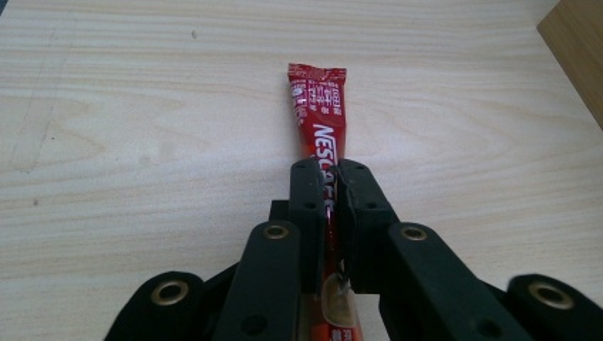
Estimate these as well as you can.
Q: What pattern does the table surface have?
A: It has a pale wood grain pattern with fine streaks.
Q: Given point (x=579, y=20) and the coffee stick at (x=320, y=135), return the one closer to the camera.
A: Closer: the coffee stick at (x=320, y=135)
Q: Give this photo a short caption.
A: Gripper over a coffee stick packet
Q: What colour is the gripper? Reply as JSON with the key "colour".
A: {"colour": "black"}
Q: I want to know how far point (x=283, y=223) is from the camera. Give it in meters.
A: It's roughly 0.074 m from the lens.
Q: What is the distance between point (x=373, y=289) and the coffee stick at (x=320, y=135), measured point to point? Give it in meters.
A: It comes to 0.054 m.
